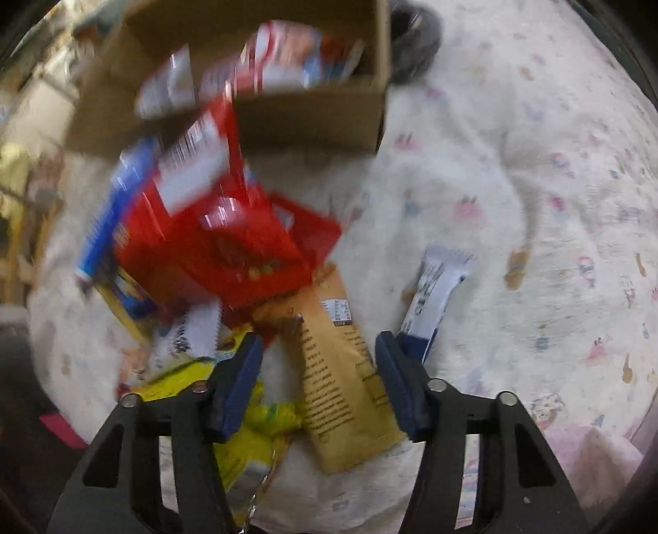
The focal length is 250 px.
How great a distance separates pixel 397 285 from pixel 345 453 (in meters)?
0.097

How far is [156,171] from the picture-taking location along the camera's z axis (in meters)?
0.091

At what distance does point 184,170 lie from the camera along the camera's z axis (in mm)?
92

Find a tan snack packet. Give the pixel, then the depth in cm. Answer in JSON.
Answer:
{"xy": [341, 382], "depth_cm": 11.5}

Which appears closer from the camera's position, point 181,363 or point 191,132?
point 191,132

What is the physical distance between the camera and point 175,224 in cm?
9.6

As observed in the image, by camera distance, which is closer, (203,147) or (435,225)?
(203,147)

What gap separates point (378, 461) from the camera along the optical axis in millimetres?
105

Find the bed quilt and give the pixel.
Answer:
[534,205]

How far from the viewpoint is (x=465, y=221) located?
140 millimetres

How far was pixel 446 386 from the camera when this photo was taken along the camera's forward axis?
0.073 meters

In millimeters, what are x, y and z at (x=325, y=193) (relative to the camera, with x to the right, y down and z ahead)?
(5, -54, 165)

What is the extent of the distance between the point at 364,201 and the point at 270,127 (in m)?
0.076

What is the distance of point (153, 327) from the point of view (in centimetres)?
14.1

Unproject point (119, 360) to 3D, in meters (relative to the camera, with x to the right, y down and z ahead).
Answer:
(-0.174, 0.076, 0.160)

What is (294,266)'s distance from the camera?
13.8 cm

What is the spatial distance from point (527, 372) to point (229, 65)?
37.1 cm

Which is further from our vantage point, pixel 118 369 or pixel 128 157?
pixel 118 369

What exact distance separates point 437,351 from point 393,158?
0.434ft
